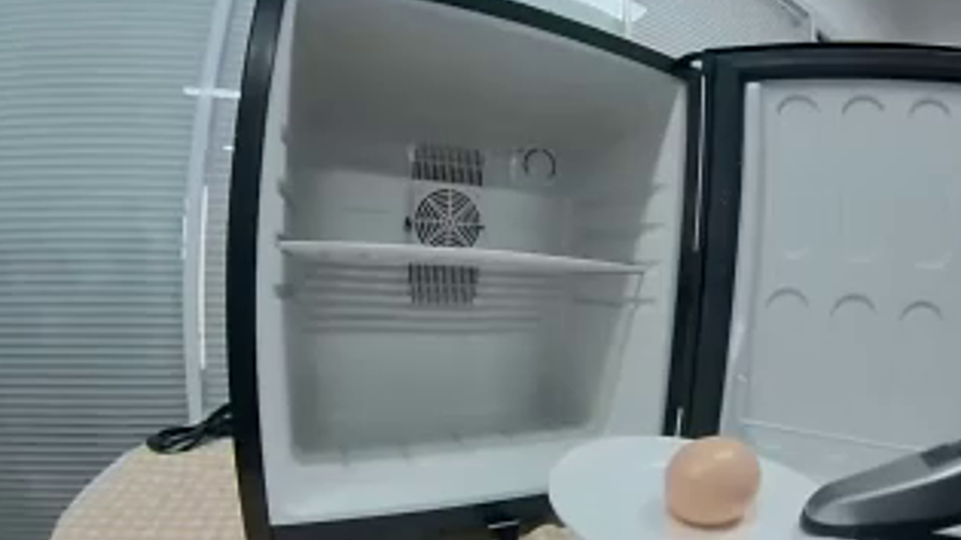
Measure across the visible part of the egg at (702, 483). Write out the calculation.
Real span ≈ 4.5 cm
Opposite edges: (666, 483), (758, 483)
Span in the image = 758 - 666 = 92 px
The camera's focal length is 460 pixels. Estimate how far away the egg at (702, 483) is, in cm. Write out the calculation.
Depth = focal length · real span / span in the image = 460 · 4.5 / 92 = 22.5 cm
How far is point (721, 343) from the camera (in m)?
0.416
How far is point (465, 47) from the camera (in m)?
0.372
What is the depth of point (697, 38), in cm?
144.3
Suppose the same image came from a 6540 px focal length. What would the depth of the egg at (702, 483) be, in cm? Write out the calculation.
Depth = focal length · real span / span in the image = 6540 · 4.5 / 92 = 319.9 cm
